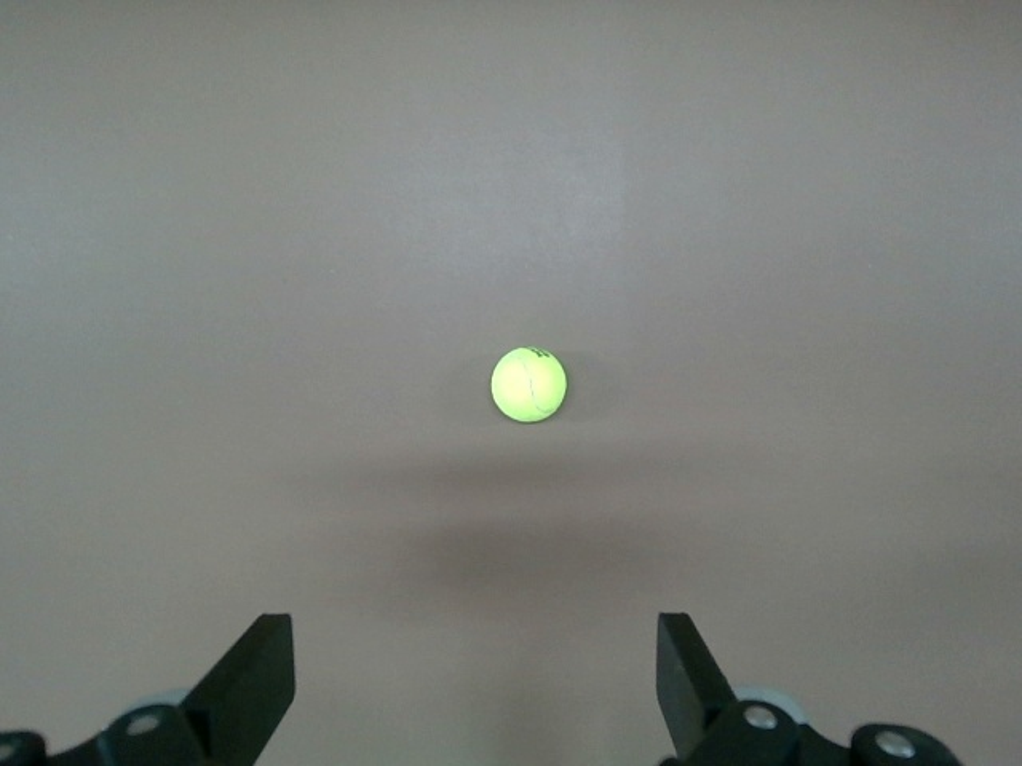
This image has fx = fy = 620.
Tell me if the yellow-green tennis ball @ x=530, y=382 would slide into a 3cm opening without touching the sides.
no
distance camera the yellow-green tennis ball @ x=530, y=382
Roughly 20.6in.
